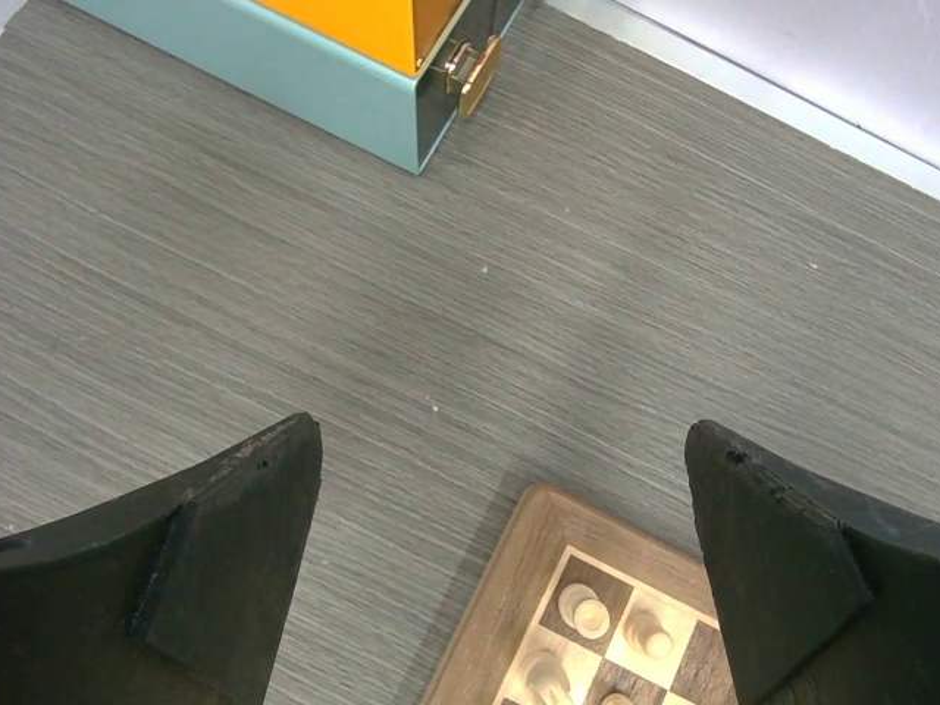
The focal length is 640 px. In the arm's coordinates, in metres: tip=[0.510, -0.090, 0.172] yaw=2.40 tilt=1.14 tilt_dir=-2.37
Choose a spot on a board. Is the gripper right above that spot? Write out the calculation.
Board: at (536, 652)
Spot straight below the gripper: (465, 479)
Gap right in the image ~ 0.028 m
Gap up in the image ~ -0.069 m
Image right, in the arm's axes = (cos(yaw), sin(yaw)) = (cos(2.40), sin(2.40)) = (-0.737, 0.675)
Image up, in the arm's axes = (-sin(yaw), cos(yaw)) = (-0.675, -0.737)
Move = gap right * image right + gap up * image up = 0.028 * (-0.737, 0.675) + (-0.069) * (-0.675, -0.737) = (0.026, 0.070) m
Goal = tip + move = (0.510, -0.090) + (0.026, 0.070) = (0.536, -0.020) m
Distance to move = sqrt(0.026**2 + 0.070**2) = 0.075 m
Lined up (within 0.02 m)? 0.075 >= 0.02, so no
